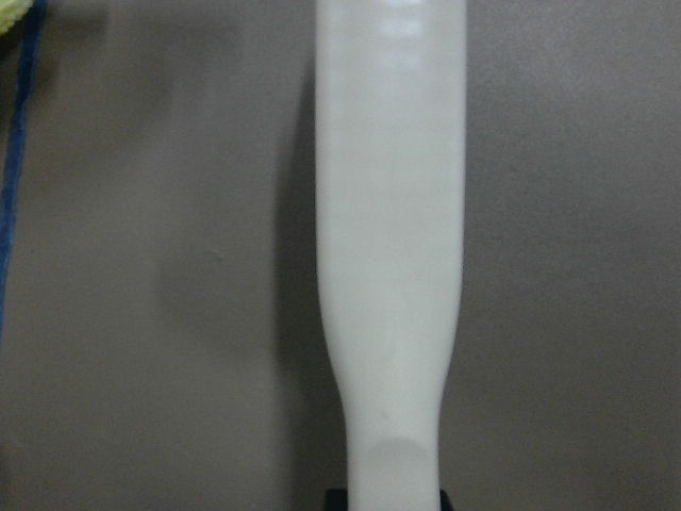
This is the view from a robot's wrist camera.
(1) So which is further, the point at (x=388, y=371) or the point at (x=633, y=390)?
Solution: The point at (x=633, y=390).
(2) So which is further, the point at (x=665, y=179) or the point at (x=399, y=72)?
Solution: The point at (x=665, y=179).
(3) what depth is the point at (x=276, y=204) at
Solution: 0.223 m.
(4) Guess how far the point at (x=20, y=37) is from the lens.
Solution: 0.237 m.
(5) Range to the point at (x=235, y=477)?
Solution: 0.226 m.
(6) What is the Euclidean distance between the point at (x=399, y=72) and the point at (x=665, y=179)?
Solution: 0.146 m.
